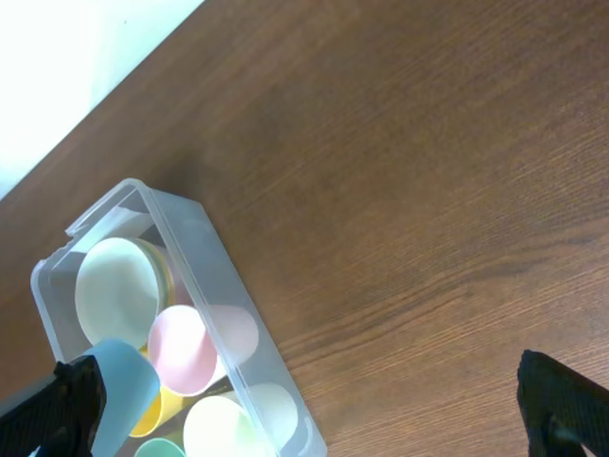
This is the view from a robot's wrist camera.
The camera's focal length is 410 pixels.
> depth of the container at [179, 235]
0.38 meters
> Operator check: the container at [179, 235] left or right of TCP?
left
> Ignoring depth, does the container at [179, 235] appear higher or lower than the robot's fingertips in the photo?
higher
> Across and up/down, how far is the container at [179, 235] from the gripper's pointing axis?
left: 0.11 meters and down: 0.10 meters
